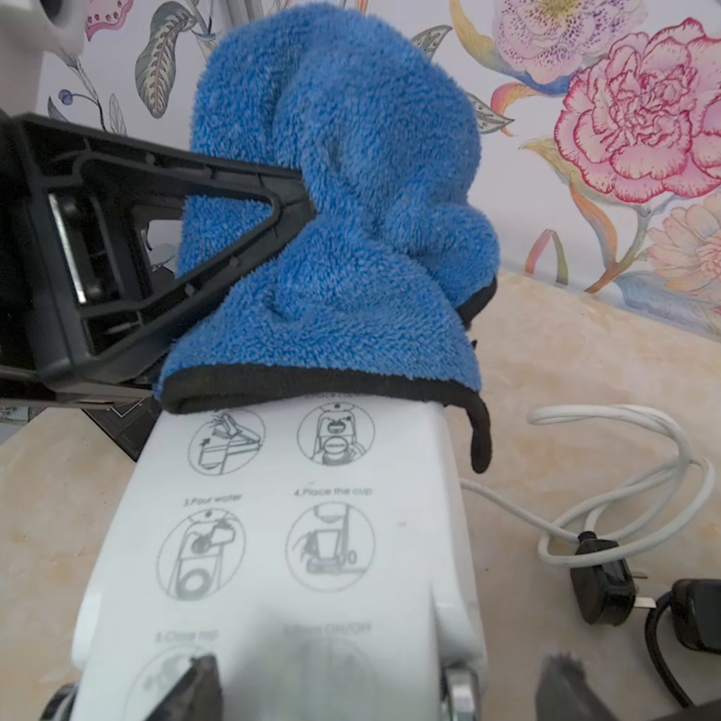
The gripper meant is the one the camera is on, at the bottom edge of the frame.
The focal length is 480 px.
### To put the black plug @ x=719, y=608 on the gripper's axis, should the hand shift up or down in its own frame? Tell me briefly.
You'd move down.

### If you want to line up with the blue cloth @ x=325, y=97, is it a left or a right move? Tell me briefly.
That's left.

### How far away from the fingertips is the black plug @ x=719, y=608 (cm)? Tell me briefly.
Close to 28.2 centimetres.

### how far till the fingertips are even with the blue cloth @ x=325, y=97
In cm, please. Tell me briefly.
9.9 centimetres more.

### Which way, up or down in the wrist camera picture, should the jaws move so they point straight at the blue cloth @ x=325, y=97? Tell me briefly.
Up, in its own frame.

